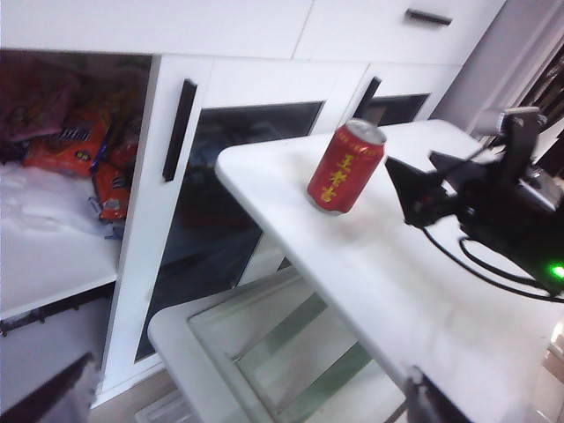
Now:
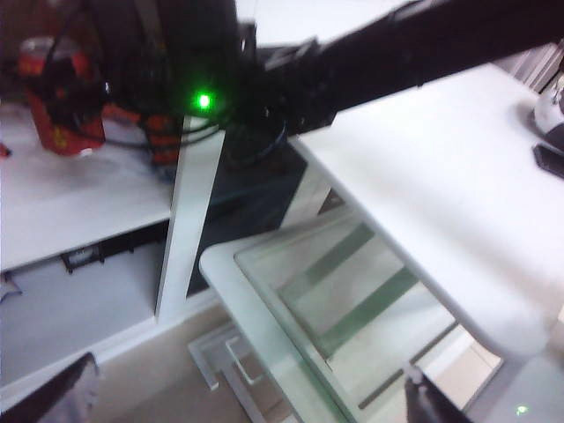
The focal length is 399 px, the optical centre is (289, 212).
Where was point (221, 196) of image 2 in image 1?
[174, 254]
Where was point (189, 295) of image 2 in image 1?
[137, 359]
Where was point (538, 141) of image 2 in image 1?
hidden
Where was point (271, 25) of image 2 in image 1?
[229, 87]
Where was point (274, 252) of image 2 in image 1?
[232, 313]
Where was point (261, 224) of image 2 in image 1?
[219, 281]
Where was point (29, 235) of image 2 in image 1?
out of view
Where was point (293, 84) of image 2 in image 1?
moved
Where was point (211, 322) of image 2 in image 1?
[162, 387]
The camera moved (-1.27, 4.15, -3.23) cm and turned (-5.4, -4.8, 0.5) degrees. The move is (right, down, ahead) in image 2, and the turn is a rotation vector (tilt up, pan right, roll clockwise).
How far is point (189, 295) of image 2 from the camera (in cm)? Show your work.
Match in image 1: (137, 359)
Lens distortion: small
Without the rotation = (137, 359) rotated by (5.4, 4.8, -0.5) degrees = (179, 315)
Disparity in y = 315 - 295 = 20 px
Pixels from centre = 315 - 212 = 103 px
Depth = (focal length * move down - pixels from centre * move ahead) / disparity = (399 * 4.15 - 103 * (-3.23)) / 20 = (1655.85 - (-332.69)) / 20 = 1988.54 / 20 = 99.4 cm
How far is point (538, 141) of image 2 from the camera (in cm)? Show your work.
Match in image 1: hidden, so can't triangulate
Depth ≈ 72.2 cm
